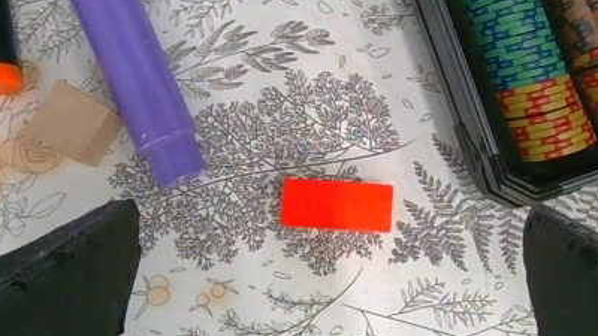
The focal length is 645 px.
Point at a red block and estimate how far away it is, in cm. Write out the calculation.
Position in the image: (337, 203)
Edges: (281, 202), (391, 208)
Apparent size = sqrt((391 - 281)^2 + (208 - 202)^2) = 110 px
True size ≈ 5.5 cm
Distance from the camera = focal length * true size / apparent size = 645 * 5.5 / 110 = 32.2 cm
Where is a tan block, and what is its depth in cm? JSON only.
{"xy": [72, 123], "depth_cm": 30.6}
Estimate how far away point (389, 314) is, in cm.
32.7
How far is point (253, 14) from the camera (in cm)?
34.9
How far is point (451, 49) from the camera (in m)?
0.30
